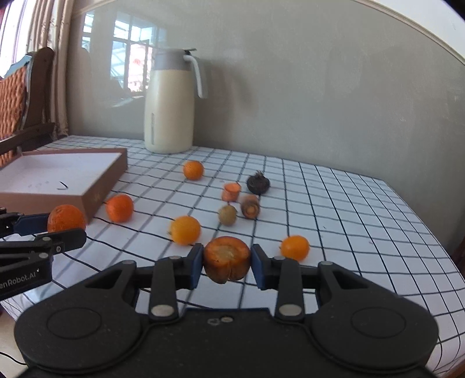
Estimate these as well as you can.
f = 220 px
From the camera's point of view, which is nearer: the box at [98, 189] or the stubby carrot chunk at [227, 258]?
Answer:
The stubby carrot chunk
How far back from the lens is the dark round root at [258, 183] (cm)? A rough figure will do.
Answer:
Around 38 centimeters
I need the actual distance from the cream jug at [170, 107] to the tangerine at [66, 218], not the on-screen one. Report lengths in cm. A rough figure will do.
Answer:
Around 40 centimeters
Depth reading at the kiwi at [227, 214] (cm)? A rough figure will do.
Answer:
Around 28 centimeters
